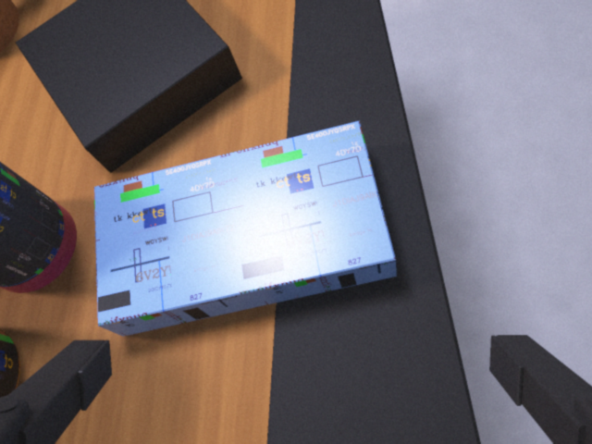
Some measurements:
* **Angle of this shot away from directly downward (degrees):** 25
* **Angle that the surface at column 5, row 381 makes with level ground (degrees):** 90
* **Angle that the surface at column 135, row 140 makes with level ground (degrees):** 90
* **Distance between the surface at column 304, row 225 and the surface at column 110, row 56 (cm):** 18
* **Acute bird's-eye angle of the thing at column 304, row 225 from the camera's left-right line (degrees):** 10
